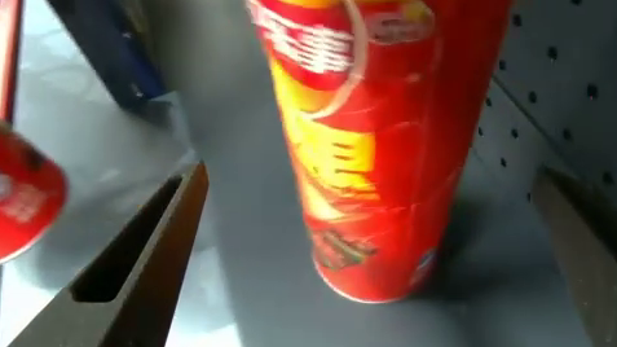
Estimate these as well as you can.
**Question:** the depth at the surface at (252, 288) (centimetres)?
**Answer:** ~23 centimetres

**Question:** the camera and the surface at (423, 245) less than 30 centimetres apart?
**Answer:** Yes

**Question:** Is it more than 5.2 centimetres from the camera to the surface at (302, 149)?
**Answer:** Yes

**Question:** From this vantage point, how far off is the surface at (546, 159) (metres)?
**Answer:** ~0.20 metres

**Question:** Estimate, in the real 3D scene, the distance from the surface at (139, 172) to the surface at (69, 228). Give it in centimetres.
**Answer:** ~5 centimetres

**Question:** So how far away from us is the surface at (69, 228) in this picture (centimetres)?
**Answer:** ~27 centimetres

